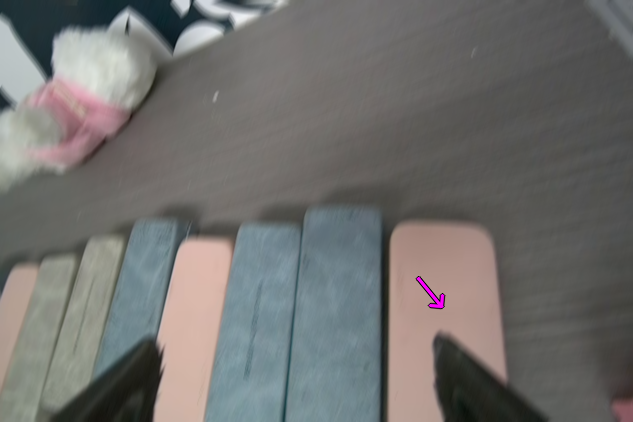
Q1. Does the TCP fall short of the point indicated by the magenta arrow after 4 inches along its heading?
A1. No.

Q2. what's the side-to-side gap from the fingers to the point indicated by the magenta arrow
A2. Right by 3.5 inches.

